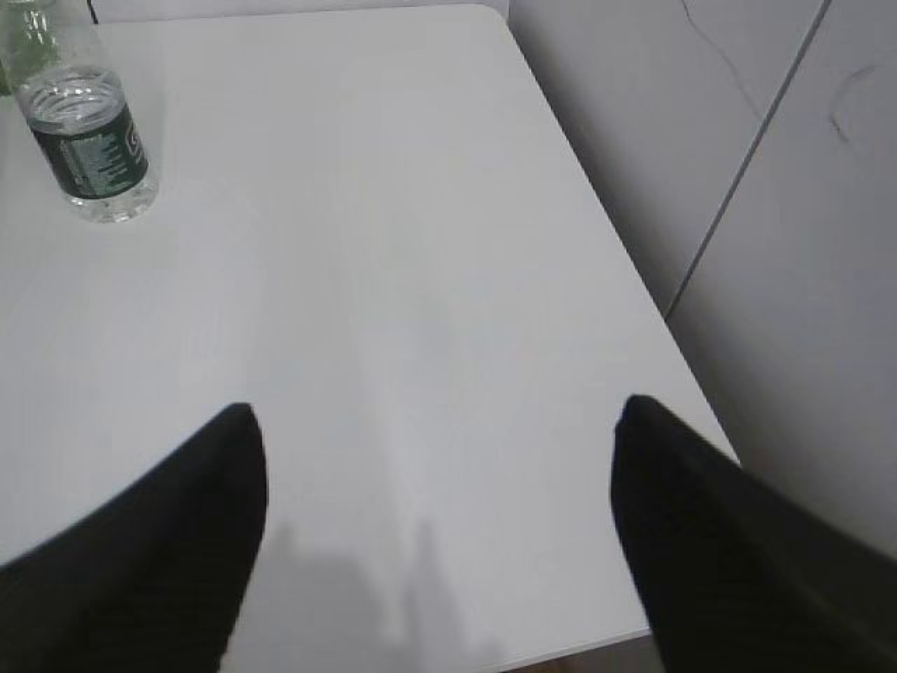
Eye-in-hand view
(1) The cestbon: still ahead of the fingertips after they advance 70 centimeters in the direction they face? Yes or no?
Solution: No.
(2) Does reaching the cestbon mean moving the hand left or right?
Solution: Left.
